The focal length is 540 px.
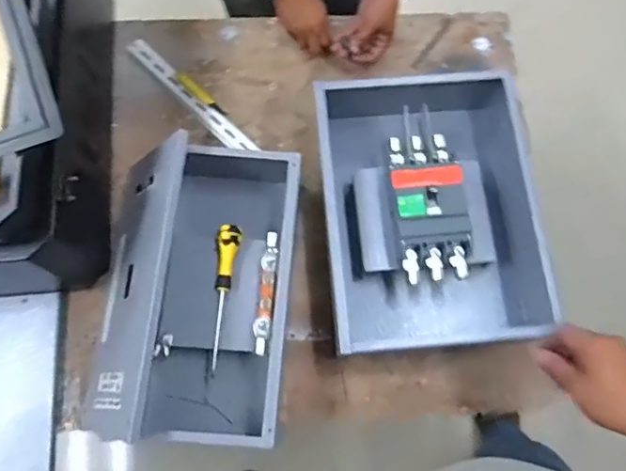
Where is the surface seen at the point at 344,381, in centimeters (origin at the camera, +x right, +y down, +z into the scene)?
(4.8, 22.1, 82.6)

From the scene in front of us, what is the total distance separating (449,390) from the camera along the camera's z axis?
829 millimetres

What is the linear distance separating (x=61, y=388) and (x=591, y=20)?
2.00 meters

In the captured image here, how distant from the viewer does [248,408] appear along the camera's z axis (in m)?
0.80

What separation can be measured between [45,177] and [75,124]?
0.12 m

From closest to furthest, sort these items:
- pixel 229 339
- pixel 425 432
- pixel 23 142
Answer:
pixel 23 142
pixel 229 339
pixel 425 432

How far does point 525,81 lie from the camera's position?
2124 mm

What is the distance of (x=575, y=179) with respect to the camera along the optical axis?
2.17 metres

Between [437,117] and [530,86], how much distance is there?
1.43 meters

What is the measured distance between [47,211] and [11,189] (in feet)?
0.15

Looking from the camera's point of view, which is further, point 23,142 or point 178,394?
point 178,394

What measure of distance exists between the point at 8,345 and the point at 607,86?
2030mm

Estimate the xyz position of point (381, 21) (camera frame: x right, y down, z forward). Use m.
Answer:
(0.111, -0.350, 0.878)

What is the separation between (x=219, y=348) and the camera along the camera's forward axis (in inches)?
30.41

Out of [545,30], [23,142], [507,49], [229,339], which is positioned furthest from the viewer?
[545,30]

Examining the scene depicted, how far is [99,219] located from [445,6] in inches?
71.80

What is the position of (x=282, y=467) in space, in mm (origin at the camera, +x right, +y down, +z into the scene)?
(-74, 562, 1319)

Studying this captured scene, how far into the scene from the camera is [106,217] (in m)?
0.86

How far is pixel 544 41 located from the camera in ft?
6.66

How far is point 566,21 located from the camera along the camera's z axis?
194.9 centimetres

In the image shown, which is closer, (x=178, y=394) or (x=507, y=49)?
(x=178, y=394)

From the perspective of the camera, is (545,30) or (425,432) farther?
(545,30)

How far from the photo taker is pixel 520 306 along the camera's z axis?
0.86m
